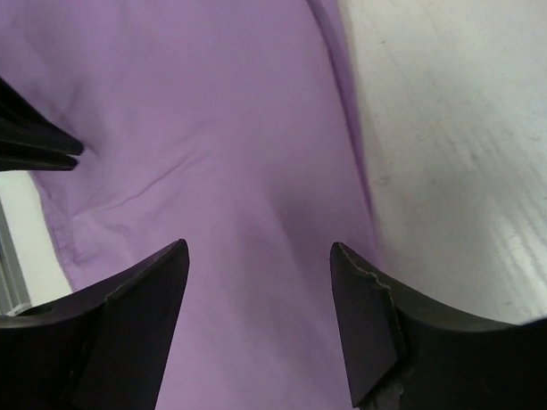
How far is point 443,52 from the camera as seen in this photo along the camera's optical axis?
0.523ft

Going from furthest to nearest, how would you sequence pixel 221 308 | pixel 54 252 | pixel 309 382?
pixel 54 252 → pixel 221 308 → pixel 309 382

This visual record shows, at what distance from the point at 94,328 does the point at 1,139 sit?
0.628 ft

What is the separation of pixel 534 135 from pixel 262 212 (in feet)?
0.437

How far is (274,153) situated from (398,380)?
0.143m

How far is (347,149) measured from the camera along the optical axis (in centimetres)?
18.0

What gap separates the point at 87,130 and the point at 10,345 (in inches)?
10.46

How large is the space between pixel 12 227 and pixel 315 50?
0.353 metres

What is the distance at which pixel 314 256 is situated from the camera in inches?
7.38

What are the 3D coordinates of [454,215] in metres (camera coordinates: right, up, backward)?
(0.083, -0.005, -0.158)

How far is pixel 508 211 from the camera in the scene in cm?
14.8

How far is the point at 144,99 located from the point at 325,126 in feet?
0.447

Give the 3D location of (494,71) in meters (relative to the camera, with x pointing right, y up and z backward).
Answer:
(0.095, 0.057, -0.150)

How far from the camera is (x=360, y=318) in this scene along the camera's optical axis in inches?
4.07

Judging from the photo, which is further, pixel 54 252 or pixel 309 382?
pixel 54 252

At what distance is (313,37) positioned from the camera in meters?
0.187

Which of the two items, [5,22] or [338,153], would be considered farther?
[5,22]

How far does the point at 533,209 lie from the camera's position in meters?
0.144

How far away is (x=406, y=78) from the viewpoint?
0.167 meters

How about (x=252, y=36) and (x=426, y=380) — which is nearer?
(x=426, y=380)

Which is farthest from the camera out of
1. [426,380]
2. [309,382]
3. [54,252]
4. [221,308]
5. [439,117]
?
[54,252]

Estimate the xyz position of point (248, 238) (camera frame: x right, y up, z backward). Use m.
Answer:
(-0.015, -0.020, -0.209)

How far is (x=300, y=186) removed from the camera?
19.0cm
